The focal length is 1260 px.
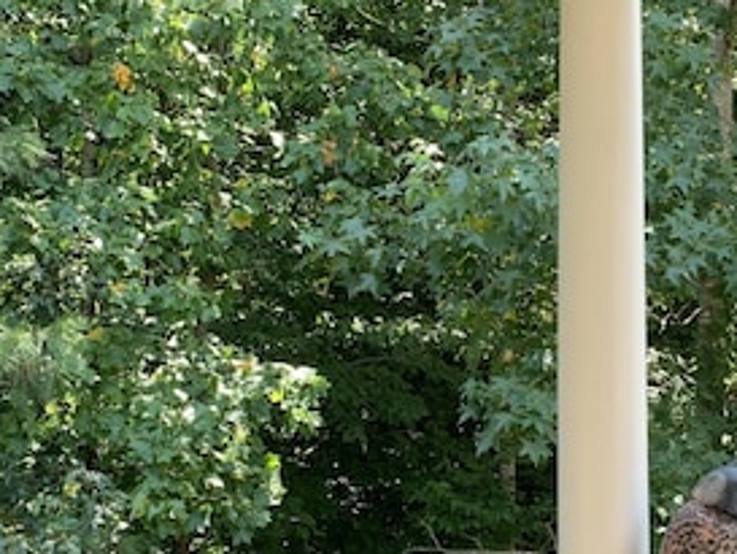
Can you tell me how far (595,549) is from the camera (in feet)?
7.22

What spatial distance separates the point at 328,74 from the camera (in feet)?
15.9

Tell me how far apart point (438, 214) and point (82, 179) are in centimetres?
139

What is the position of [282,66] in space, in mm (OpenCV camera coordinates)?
(-318, -779, 4888)

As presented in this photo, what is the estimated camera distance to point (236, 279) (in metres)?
5.13

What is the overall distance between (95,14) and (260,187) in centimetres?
85

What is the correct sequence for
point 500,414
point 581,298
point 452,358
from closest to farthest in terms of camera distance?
point 581,298 < point 500,414 < point 452,358

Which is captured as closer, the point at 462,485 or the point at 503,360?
the point at 503,360

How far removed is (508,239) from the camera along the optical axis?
13.4 feet

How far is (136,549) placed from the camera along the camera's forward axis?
4456mm

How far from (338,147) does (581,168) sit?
2.58 meters

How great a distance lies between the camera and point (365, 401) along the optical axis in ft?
17.6

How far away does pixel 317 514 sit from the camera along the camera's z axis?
554 cm

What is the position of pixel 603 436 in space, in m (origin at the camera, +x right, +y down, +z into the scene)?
(0.42, 0.28, 2.22)

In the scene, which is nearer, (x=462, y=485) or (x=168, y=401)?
(x=168, y=401)

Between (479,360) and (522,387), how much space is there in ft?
1.25

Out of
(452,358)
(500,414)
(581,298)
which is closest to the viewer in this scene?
(581,298)

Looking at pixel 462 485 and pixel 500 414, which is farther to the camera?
pixel 462 485

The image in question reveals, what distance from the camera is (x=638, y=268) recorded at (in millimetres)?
2267

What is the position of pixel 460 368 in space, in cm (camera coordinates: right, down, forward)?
(39, 39, 528)

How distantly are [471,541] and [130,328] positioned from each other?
1764mm

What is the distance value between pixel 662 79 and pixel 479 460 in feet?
6.26

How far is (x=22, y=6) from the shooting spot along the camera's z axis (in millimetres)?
4661
